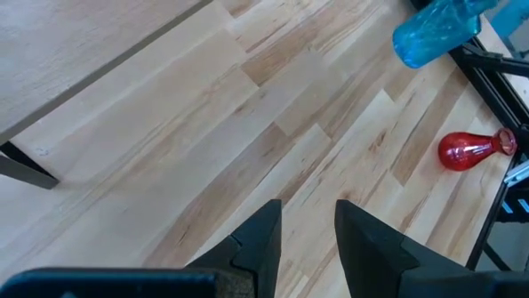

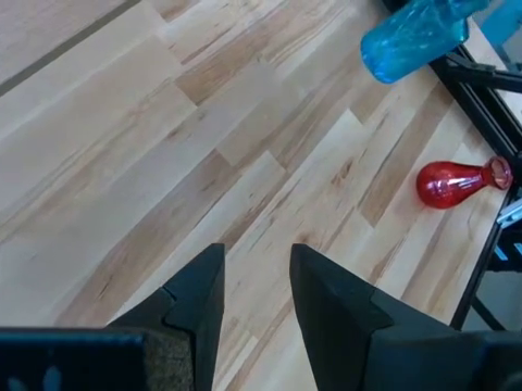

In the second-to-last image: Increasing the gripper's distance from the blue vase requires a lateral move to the left.
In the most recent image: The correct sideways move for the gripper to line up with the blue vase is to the right.
